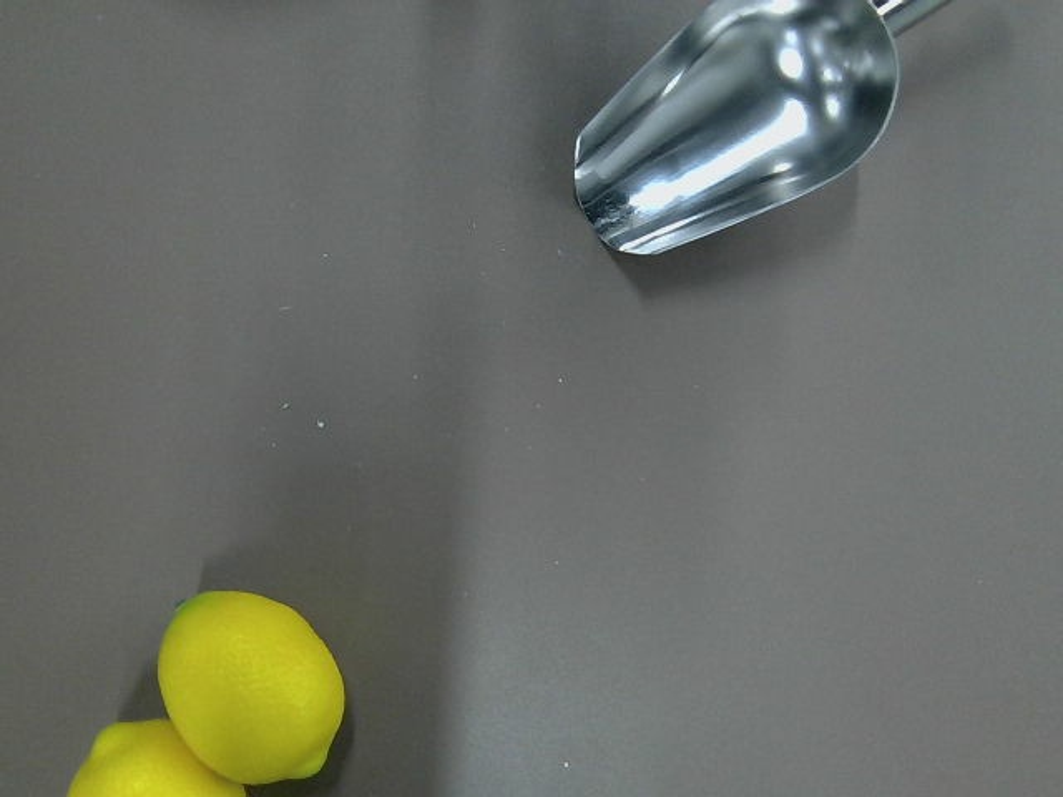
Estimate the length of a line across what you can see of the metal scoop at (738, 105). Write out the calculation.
True size ≈ 14.7 cm
Endpoints: (576, 173), (893, 41)
Size in the image = sqrt((893 - 576)^2 + (173 - 41)^2) = 343 px
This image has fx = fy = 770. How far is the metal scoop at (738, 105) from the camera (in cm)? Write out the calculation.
Distance = focal length * true size / size in the image = 770 * 14.7 / 343 = 33.0 cm
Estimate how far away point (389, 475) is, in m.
0.37
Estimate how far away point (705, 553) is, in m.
0.37
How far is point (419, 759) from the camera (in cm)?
36.6
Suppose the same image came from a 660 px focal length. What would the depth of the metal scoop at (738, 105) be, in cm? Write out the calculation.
Distance = focal length * true size / size in the image = 660 * 14.7 / 343 = 28.3 cm
